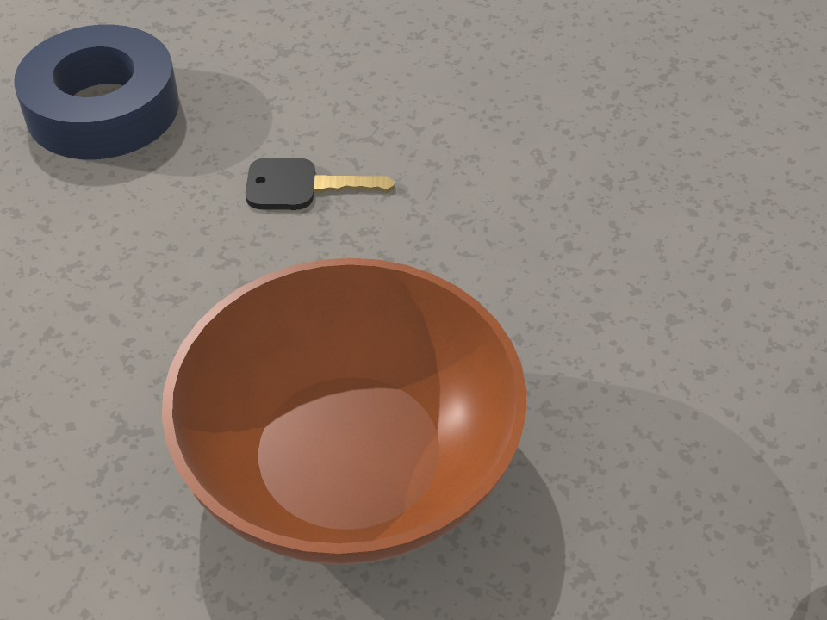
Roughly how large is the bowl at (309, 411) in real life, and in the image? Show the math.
Actual size ≈ 10.5 cm
Edge pixels: (162, 411), (525, 411)
Size in pixels = 525 - 162 = 363 px
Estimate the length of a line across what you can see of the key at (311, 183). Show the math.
Actual size ≈ 5.6 cm
Edge pixels: (246, 183), (394, 183)
Size in pixels = 394 - 246 = 148 px
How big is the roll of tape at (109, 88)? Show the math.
Actual size ≈ 6.0 cm
Edge pixels: (20, 107), (174, 76)
Size in pixels = sqrt((174 - 20)^2 + (107 - 76)^2) = 157 px
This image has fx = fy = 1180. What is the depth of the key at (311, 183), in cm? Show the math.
Depth = focal length * actual size / size in pixels = 1180 * 5.6 / 148 = 44.6 cm
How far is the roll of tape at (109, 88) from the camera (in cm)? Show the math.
Depth = focal length * actual size / size in pixels = 1180 * 6.0 / 157 = 45.1 cm
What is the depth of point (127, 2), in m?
0.530
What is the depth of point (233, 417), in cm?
37.1
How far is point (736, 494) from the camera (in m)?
0.365
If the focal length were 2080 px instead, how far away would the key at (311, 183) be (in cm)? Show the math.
Depth = focal length * actual size / size in pixels = 2080 * 5.6 / 148 = 78.7 cm
